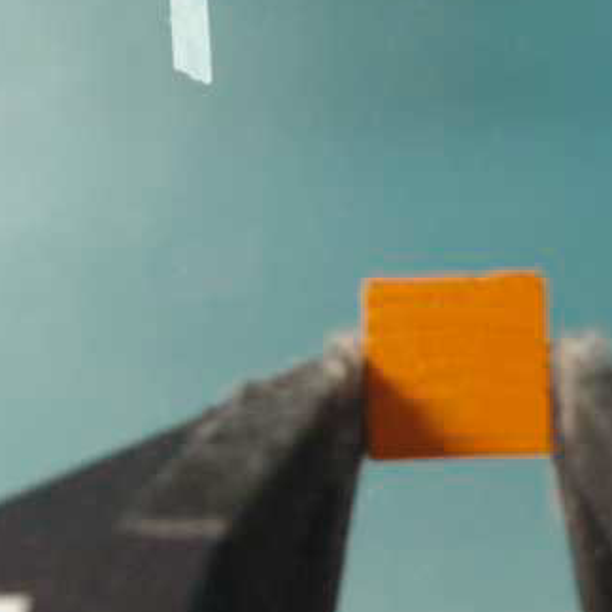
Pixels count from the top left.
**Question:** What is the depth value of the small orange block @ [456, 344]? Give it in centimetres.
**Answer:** 15.5

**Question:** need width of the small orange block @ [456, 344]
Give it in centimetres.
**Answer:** 2.3

